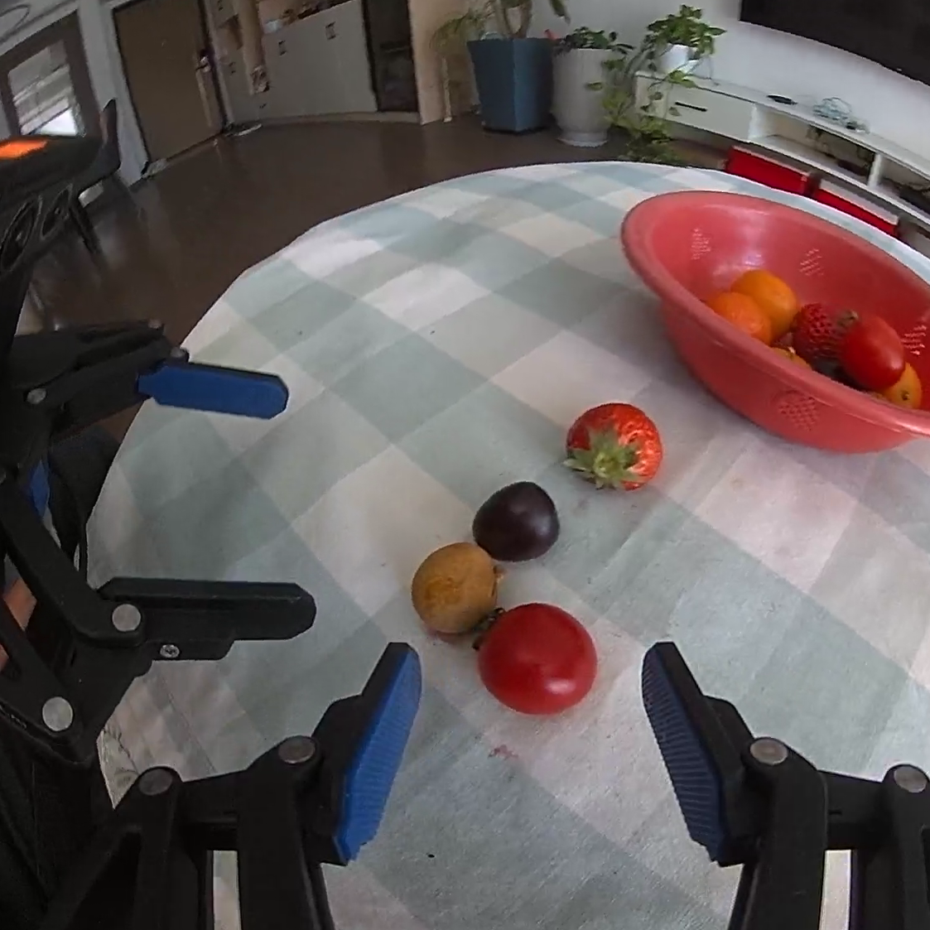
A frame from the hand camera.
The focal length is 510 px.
The side of the image the red colander bowl seen at (689, 243) must move toward to reach the red tomato seen at (537, 657) is the left.
Distance to the camera of the red tomato seen at (537, 657), compared with the red colander bowl seen at (689, 243): closer.
